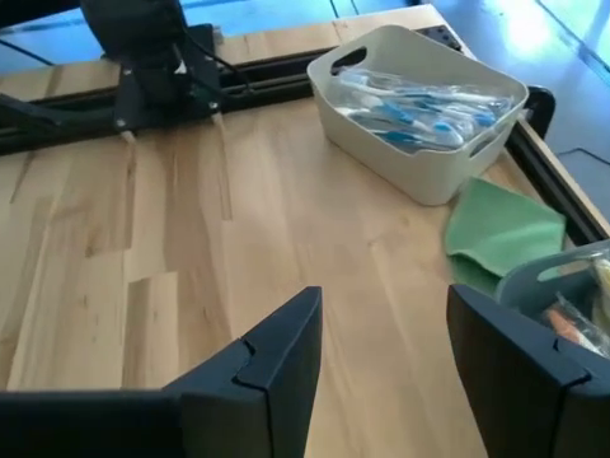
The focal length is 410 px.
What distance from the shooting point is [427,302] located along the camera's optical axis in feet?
1.11

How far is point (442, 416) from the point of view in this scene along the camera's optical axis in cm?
28.5

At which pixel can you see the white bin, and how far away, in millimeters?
(421, 108), 394 millimeters

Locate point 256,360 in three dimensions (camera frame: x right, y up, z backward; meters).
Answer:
(-0.008, -0.021, -0.066)

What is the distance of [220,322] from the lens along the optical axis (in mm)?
354

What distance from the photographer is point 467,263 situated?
350 millimetres

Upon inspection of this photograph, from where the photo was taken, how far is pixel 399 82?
16.82 inches

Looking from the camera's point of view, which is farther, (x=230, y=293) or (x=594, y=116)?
(x=594, y=116)

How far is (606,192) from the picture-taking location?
1391mm

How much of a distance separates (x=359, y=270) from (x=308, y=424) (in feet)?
0.93

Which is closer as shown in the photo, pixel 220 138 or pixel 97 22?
pixel 97 22

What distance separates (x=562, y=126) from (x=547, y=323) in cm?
170.2

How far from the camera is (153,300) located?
375mm

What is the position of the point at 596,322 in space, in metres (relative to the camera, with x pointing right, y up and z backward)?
(0.208, -0.067, -0.270)

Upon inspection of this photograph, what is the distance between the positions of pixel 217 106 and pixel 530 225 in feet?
1.21

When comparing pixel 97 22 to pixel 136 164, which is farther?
pixel 136 164

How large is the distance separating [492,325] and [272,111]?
47.9 centimetres

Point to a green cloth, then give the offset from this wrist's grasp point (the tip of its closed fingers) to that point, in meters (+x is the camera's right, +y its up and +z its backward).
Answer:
(506, 229), offset (0.160, 0.018, -0.247)

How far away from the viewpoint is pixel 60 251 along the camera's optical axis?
0.42 m
